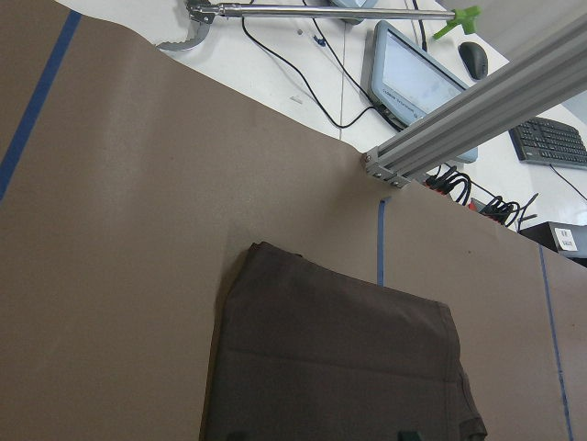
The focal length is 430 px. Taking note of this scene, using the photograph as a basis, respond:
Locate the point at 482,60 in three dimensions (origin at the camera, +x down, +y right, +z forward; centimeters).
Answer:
(-41.7, 48.4, 109.1)

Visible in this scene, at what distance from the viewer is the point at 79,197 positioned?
1.173 ft

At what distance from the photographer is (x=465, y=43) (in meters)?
1.10

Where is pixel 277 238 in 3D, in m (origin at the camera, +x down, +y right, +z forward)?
(0.017, -0.018, 0.460)

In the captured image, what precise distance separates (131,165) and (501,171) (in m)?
0.89

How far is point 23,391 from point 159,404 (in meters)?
0.10

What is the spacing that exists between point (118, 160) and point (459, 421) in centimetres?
49.0

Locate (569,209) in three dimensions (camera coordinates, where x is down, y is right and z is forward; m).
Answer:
(-0.036, 0.751, 1.162)

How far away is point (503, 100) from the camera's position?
431 mm

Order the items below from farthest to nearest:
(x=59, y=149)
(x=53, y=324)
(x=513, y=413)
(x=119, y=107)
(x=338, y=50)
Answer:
1. (x=338, y=50)
2. (x=513, y=413)
3. (x=119, y=107)
4. (x=59, y=149)
5. (x=53, y=324)

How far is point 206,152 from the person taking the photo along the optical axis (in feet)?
1.46

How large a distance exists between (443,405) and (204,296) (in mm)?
328

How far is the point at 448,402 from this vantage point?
1.710 feet

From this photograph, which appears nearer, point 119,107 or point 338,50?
point 119,107

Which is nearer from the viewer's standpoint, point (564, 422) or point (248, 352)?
point (248, 352)

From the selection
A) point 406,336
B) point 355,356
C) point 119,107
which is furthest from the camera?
point 406,336

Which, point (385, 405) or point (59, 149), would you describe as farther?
point (385, 405)

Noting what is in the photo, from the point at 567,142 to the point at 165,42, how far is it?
1219 mm

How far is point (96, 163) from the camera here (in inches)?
14.77

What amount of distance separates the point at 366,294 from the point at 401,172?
16.9 centimetres

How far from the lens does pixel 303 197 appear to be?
49.8 cm

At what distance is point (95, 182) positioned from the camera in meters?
0.37

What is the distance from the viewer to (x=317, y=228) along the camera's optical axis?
495mm
